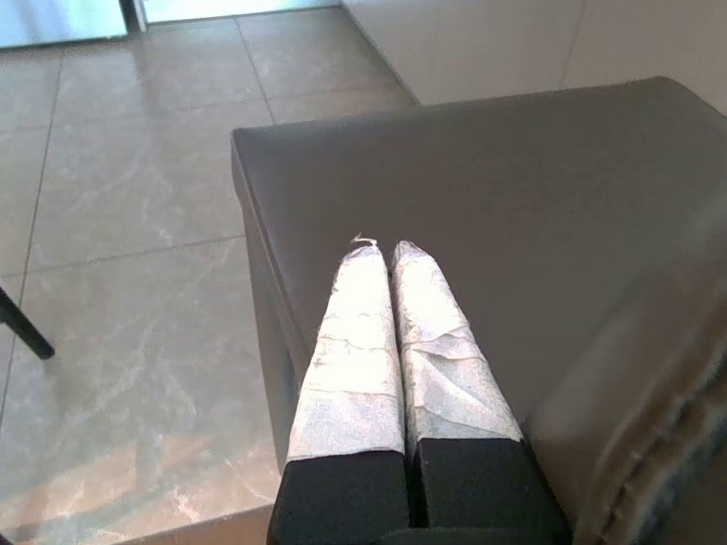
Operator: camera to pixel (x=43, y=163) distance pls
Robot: ~1419 mm.
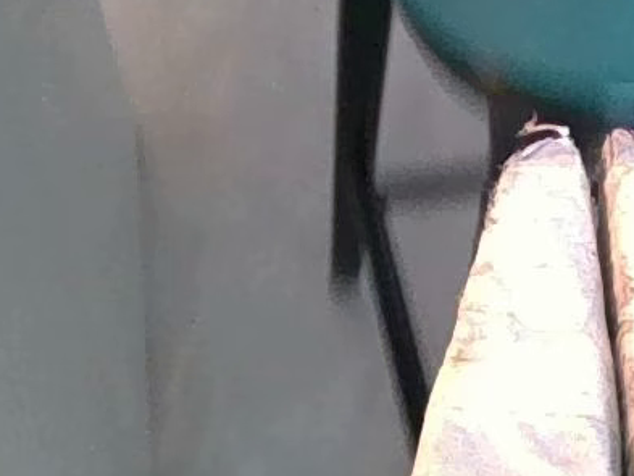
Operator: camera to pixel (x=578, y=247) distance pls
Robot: ~115 mm.
